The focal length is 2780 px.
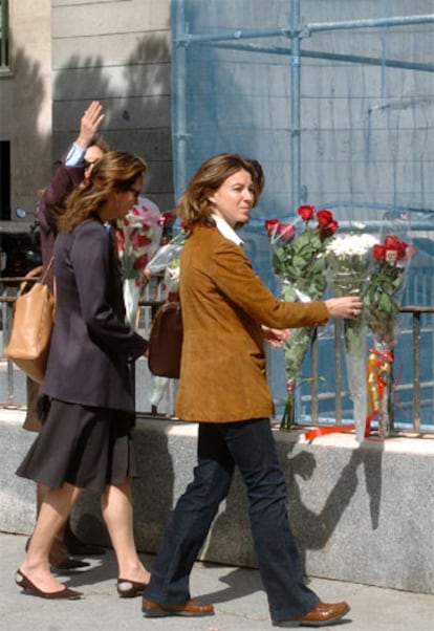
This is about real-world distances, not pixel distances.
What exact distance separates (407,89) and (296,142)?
77cm

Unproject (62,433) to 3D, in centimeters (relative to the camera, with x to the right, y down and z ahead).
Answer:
(-60, 46, 1080)

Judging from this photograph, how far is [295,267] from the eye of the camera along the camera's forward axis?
11.1 meters

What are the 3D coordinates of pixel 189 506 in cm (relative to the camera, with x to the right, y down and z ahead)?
(-10, 70, 1023)

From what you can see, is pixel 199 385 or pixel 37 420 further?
pixel 37 420

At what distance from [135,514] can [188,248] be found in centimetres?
260

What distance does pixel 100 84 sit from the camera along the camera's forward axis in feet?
135

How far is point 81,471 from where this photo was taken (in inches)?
428

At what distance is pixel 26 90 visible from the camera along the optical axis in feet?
165

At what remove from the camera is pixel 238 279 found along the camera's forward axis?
975cm

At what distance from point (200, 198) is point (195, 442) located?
210 centimetres

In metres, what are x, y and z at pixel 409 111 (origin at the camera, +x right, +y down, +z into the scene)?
(1.04, -1.11, 15.09)

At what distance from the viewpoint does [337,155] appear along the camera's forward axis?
15.4 meters

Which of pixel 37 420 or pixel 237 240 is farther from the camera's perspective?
pixel 37 420

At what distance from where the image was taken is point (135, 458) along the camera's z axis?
36.9 feet

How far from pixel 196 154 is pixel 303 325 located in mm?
6886

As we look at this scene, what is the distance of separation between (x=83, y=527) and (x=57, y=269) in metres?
2.29

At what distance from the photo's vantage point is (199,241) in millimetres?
9993

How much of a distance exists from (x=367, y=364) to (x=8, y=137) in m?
40.2

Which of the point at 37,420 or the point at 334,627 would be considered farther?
the point at 37,420

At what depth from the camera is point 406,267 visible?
35.0ft
